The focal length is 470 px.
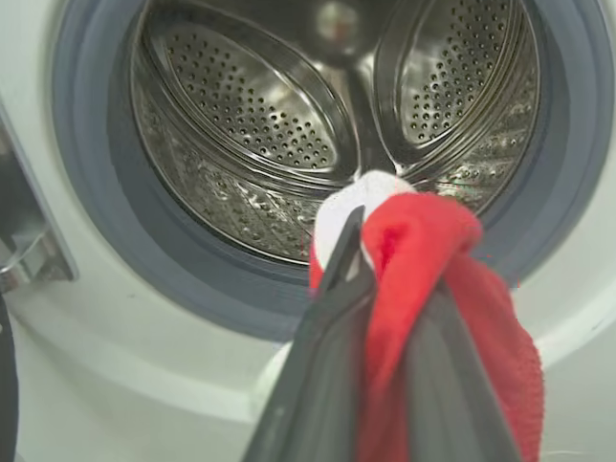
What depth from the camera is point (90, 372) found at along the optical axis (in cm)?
39.2

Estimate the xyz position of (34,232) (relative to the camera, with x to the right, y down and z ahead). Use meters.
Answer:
(-0.172, 0.000, 0.331)

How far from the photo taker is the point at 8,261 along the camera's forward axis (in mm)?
316

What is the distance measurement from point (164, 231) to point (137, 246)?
0.084 ft

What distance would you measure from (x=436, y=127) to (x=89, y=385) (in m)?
0.550

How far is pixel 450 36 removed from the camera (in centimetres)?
62.3

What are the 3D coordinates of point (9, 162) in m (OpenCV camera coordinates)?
(-0.172, -0.041, 0.301)

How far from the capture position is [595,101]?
253mm

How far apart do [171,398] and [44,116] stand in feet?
0.785

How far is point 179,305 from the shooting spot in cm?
37.6

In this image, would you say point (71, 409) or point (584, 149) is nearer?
point (584, 149)

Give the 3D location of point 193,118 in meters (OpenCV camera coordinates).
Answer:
(-0.161, -0.163, 0.702)

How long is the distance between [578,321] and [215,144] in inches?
21.49

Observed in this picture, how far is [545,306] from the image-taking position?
0.363 metres

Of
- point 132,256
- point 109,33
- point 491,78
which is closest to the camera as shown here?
point 109,33

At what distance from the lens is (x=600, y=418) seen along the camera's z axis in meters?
0.426

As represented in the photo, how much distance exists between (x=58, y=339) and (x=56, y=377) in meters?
0.038

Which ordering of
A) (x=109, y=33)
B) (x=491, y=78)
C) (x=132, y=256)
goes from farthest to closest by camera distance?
(x=491, y=78) → (x=132, y=256) → (x=109, y=33)

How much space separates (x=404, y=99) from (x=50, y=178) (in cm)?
50.6

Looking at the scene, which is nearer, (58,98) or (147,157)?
(58,98)

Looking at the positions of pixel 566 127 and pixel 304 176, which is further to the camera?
pixel 304 176

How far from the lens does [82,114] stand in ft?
0.931

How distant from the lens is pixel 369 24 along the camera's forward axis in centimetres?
62.2
